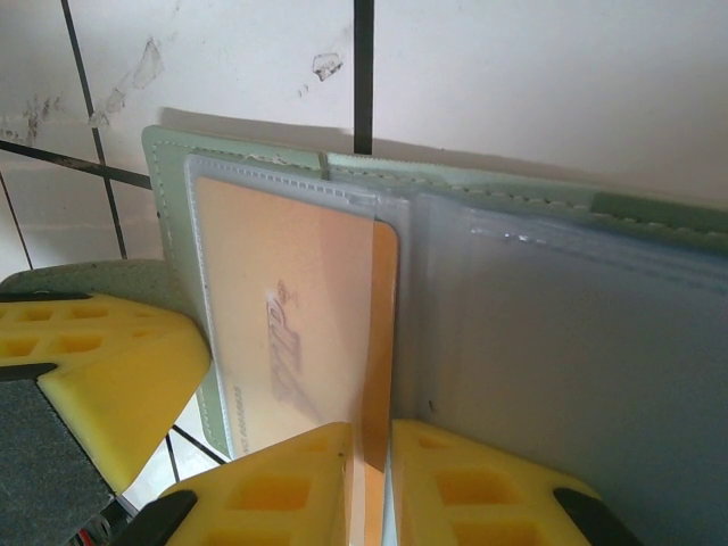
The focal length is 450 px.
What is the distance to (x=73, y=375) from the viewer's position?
0.308ft

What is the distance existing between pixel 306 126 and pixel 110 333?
7.3 centimetres

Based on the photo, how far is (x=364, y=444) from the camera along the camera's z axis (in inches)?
3.72

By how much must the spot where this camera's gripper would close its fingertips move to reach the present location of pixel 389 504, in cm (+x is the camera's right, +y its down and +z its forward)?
(0.4, 1.4, 0.3)

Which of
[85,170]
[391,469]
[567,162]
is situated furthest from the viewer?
[85,170]

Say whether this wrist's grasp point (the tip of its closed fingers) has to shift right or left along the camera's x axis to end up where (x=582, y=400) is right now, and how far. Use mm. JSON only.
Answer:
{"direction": "right", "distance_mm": 29}

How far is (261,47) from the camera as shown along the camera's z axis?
0.085 metres

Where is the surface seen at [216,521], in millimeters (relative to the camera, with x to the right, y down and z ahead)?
(-19, 31, 57)

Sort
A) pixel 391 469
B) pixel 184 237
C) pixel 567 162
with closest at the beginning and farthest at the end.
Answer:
pixel 567 162 < pixel 391 469 < pixel 184 237

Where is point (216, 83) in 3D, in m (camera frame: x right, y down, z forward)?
(-0.031, -0.041, 0.095)

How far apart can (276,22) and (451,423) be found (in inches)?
3.11

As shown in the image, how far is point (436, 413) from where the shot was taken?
8.2 cm

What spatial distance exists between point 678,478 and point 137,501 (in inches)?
10.67

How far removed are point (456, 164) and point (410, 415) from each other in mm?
47

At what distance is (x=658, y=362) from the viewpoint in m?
0.057

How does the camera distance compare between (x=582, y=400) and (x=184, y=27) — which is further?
(x=184, y=27)

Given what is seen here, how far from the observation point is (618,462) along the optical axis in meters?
0.064

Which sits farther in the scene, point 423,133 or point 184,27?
point 184,27

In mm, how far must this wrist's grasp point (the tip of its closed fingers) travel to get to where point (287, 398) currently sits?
26

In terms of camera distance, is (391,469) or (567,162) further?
(391,469)

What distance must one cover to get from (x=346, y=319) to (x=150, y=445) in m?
0.064

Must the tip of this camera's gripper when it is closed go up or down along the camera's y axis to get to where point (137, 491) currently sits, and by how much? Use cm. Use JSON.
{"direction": "down", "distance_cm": 8.2}

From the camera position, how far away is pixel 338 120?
80 mm

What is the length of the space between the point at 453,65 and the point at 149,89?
8.2 cm

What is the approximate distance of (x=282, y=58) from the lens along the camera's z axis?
83mm

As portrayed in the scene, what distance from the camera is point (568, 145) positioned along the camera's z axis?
0.059m

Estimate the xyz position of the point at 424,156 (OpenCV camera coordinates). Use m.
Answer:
(0.010, -0.020, 0.072)
